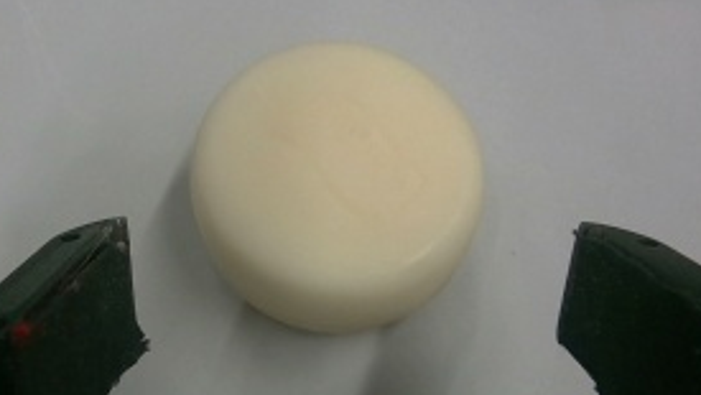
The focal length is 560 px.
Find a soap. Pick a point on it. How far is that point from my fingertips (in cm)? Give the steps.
Where the fingertips would meet: pixel (345, 271), depth ≈ 11.4 cm
Soap: pixel (337, 164), depth ≈ 11.8 cm
Ahead = object depth − fingertip depth = 11.8 − 11.4 = 0.4 cm
Right of the fingertips ≈ -0.1 cm
Down from the fingertips ≈ -2.2 cm
Straight-line distance = √(ahead² + right² + down²) = √(0.4² + (-0.1)² + (-2.2)²) = 2.2 cm
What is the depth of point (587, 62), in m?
0.175
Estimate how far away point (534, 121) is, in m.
0.167
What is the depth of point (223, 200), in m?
0.115
